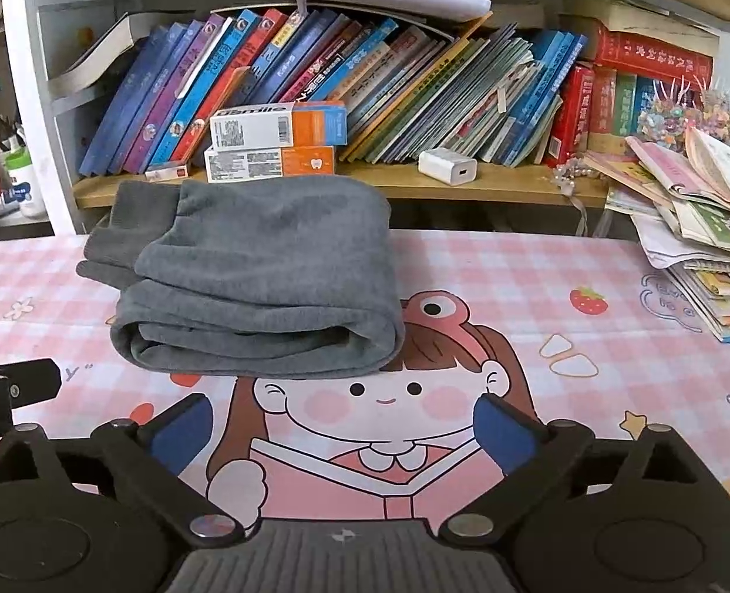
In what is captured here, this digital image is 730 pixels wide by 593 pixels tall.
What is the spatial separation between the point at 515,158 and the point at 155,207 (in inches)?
16.27

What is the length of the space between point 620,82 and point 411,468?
1.880ft

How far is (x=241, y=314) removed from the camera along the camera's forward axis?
0.831 feet

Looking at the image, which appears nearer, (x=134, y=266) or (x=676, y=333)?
(x=134, y=266)

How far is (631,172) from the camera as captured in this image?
40.9 cm

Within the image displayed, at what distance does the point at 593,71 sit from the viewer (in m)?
0.429

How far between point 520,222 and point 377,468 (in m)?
0.393

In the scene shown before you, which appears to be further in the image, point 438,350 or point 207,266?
point 438,350

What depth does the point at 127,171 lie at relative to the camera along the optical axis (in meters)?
0.504

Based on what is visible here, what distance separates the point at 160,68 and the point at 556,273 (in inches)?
19.52

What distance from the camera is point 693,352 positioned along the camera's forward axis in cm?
29.7

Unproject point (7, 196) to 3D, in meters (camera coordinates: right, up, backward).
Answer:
(-0.570, 0.163, -0.521)

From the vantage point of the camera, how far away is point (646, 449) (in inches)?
2.80

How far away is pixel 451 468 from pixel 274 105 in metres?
0.404

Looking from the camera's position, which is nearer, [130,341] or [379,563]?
[379,563]

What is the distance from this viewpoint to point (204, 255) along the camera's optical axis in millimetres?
274

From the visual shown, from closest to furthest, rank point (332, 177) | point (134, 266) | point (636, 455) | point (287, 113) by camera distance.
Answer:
point (636, 455)
point (134, 266)
point (332, 177)
point (287, 113)

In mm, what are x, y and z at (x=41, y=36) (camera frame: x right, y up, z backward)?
(-395, 326, -361)

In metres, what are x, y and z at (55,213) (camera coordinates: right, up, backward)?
(-0.386, 0.105, -0.445)

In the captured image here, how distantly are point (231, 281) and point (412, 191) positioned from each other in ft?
0.848

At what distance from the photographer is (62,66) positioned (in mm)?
421

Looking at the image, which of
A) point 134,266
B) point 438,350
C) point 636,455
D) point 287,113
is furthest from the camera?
point 287,113

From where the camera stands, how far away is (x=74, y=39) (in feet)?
1.424
